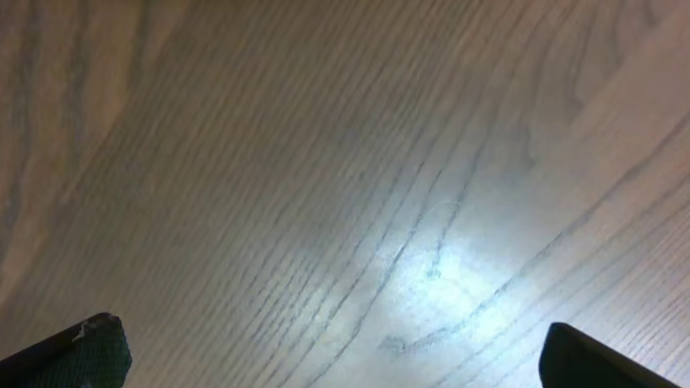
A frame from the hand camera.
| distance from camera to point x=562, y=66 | 21.0 cm. |
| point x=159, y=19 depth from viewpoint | 18.0 cm. |
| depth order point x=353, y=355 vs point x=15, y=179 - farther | Point x=353, y=355. |
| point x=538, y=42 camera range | 20.5 cm. |
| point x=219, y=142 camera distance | 19.9 cm. |
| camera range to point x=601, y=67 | 21.3 cm. |
